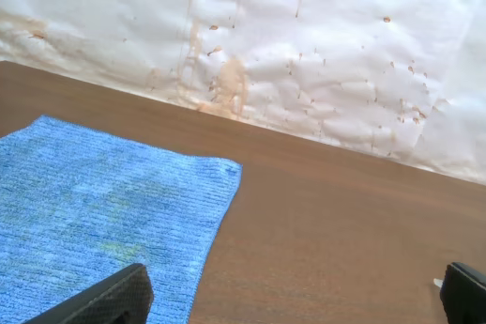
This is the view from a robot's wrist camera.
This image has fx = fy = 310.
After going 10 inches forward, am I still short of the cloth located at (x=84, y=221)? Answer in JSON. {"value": false}
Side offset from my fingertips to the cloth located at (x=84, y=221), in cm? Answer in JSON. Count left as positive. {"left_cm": 21.3}
